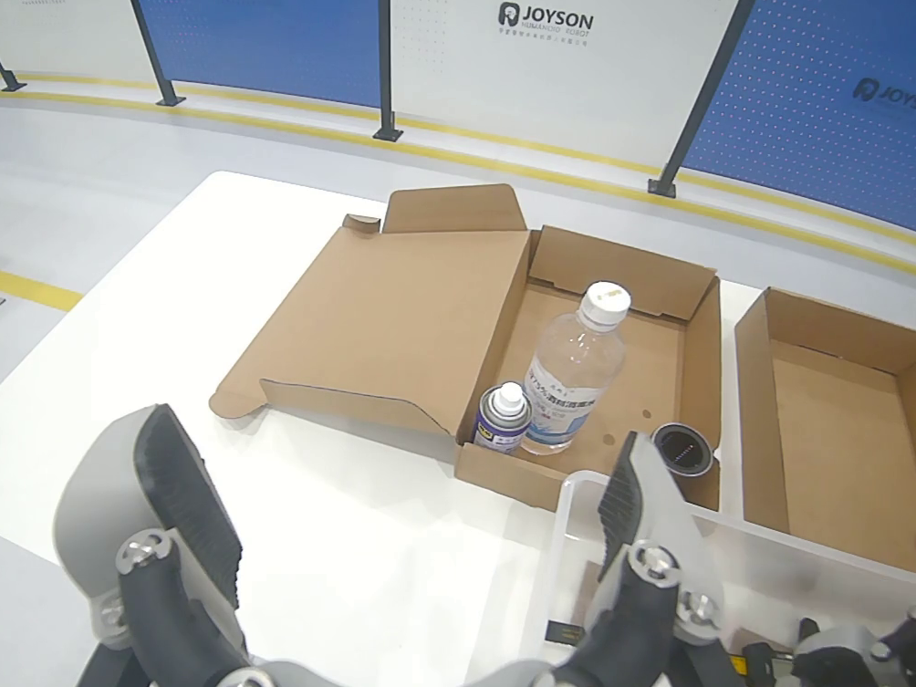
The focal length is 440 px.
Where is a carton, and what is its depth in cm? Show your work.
Pixel: (426, 309)
Endpoints: (298, 282), (720, 401)
Size in the image = √((720 − 298)² + (401 − 282)²) = 438 px
True size ≈ 48.3 cm
Distance from the camera = focal length × true size ÷ size in the image = 440 × 48.3 ÷ 438 = 48.5 cm
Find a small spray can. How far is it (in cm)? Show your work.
Pixel: (504, 412)
Endpoints: (478, 410), (529, 421)
Size in the image = √((529 − 478)² + (421 − 410)²) = 52 px
True size ≈ 4.1 cm
Distance from the camera = focal length × true size ÷ size in the image = 440 × 4.1 ÷ 52 = 34.7 cm
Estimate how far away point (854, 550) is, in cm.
37.9
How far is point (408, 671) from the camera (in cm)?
33.5
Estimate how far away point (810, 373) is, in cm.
48.9
